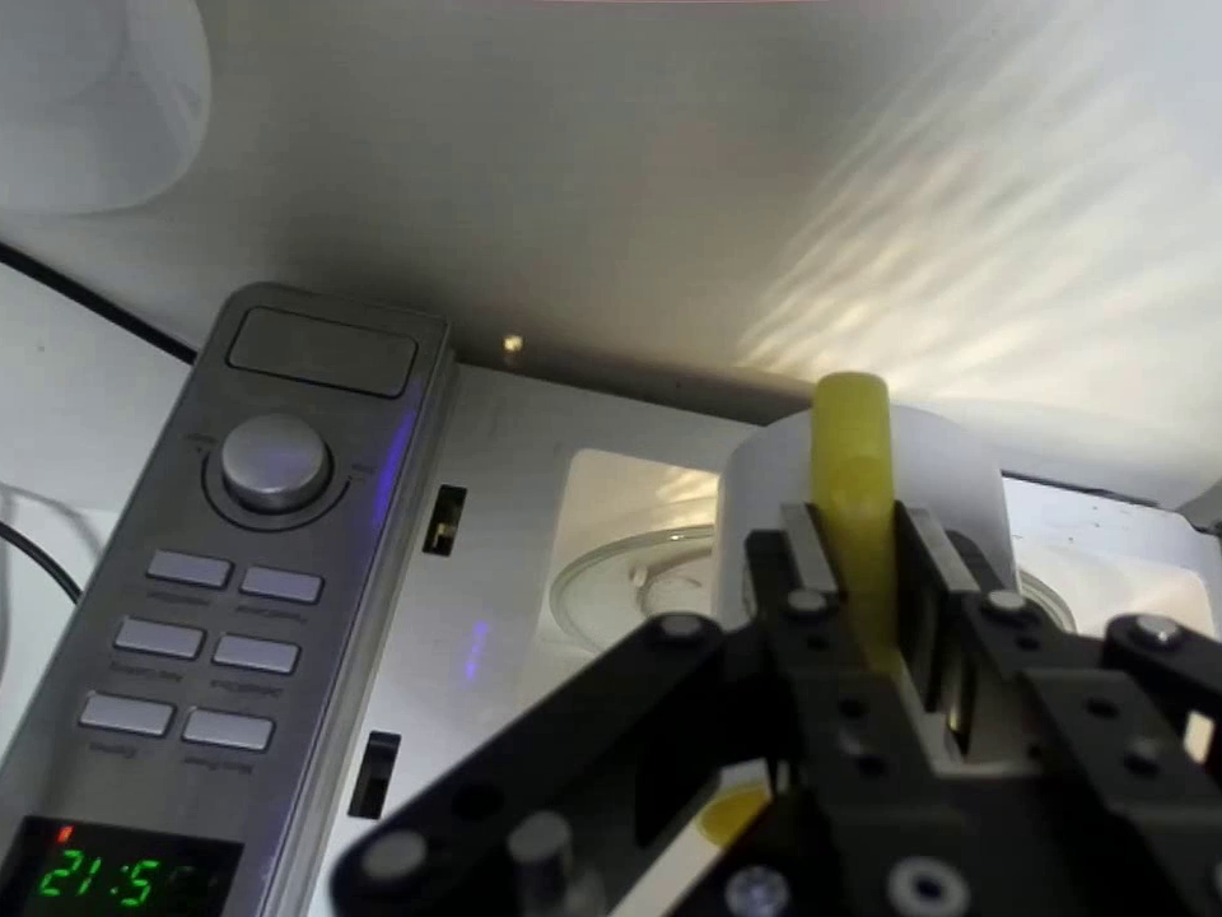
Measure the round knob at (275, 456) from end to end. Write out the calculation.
True size ≈ 3.2 cm
Opposite edges: (275, 414), (275, 512)
Size in pixels = 512 - 414 = 98 px
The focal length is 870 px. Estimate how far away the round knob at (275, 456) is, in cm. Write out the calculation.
Depth = focal length · true size / size in pixels = 870 · 3.2 / 98 = 28.4 cm
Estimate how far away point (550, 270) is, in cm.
31.6
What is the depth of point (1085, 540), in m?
0.372
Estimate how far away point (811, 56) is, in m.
0.233
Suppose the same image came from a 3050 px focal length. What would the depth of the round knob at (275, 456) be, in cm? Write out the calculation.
Depth = focal length · true size / size in pixels = 3050 · 3.2 / 98 = 99.6 cm
